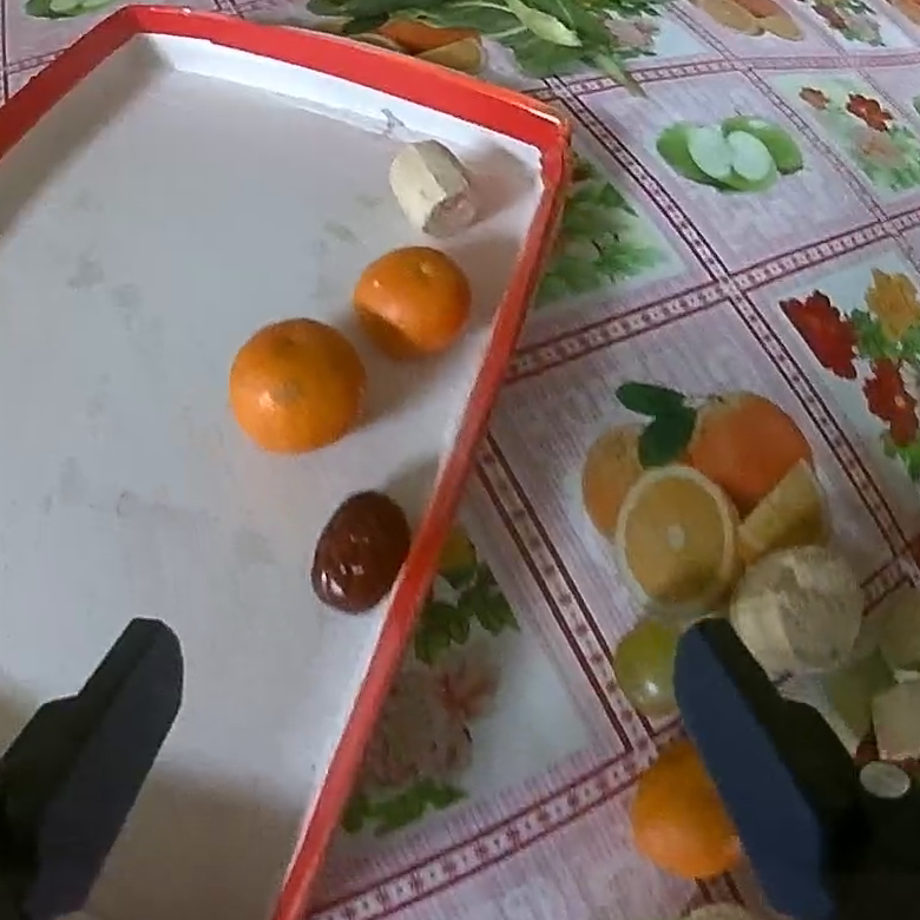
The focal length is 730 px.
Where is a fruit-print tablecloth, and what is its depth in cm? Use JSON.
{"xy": [849, 230], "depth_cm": 28.1}
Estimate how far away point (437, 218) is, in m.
0.23
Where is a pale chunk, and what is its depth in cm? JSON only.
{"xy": [429, 188], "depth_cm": 22.5}
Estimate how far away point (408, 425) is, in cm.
20.8
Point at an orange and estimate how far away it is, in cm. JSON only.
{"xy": [681, 809], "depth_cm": 14.6}
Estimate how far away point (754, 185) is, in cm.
28.5
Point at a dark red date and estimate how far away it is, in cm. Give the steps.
Location: (362, 549)
Endpoints: (333, 609), (386, 494)
Span in the image = sqrt((386 - 333)^2 + (609 - 494)^2) = 127 px
Actual span ≈ 3.1 cm
Distance = focal length * actual span / span in the image = 730 * 3.1 / 127 = 17.8 cm
